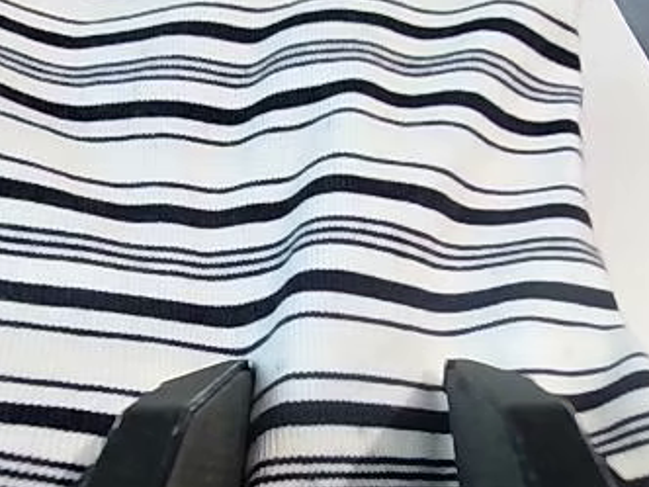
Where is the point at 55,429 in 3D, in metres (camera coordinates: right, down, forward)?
(-0.042, 0.029, 0.091)

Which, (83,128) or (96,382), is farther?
(83,128)

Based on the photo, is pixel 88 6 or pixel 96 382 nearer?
pixel 96 382

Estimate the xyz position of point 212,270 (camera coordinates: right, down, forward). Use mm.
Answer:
(-21, 5, 115)

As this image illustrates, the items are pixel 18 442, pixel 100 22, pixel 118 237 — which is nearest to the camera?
pixel 18 442

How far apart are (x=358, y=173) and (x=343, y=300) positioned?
0.096ft

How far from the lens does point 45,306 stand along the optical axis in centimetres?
10.4

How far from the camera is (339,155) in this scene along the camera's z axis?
0.124 meters

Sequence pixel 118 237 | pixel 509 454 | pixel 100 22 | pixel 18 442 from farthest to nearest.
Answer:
1. pixel 100 22
2. pixel 118 237
3. pixel 18 442
4. pixel 509 454

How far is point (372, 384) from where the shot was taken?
97 millimetres

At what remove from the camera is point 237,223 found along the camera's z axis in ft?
0.394

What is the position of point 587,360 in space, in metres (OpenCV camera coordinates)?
(0.050, 0.022, 0.108)

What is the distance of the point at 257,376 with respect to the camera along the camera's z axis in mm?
97

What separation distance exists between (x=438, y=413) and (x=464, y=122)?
0.070m

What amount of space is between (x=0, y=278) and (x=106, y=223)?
2.1cm

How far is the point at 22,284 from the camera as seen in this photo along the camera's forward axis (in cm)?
10.6

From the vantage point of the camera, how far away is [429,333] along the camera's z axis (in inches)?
4.20

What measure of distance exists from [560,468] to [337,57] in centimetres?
10.7

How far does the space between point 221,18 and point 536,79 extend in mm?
77

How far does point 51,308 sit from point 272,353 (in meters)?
0.039

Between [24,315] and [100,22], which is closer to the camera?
[24,315]

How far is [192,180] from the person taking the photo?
4.96 inches

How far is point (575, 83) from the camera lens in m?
0.155
